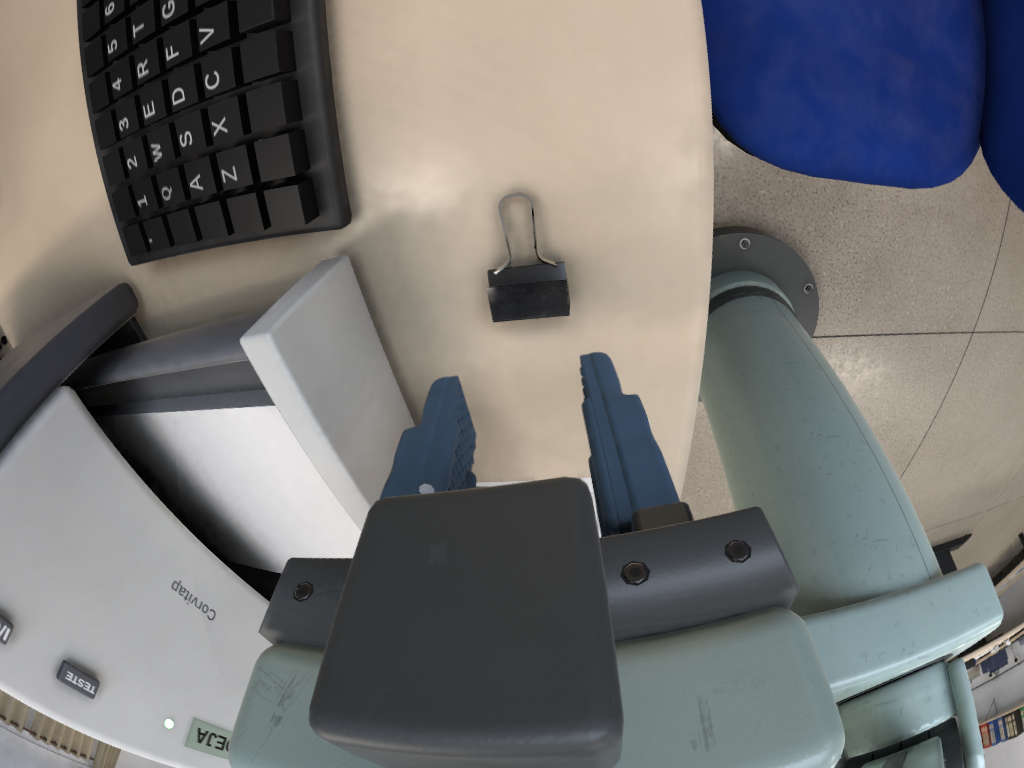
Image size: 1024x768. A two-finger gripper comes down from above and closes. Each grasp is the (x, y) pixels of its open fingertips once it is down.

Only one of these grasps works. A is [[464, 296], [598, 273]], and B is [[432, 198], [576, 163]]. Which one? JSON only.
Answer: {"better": "A", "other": "slips"}

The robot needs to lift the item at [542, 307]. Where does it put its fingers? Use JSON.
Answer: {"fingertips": [[443, 278], [615, 273]]}

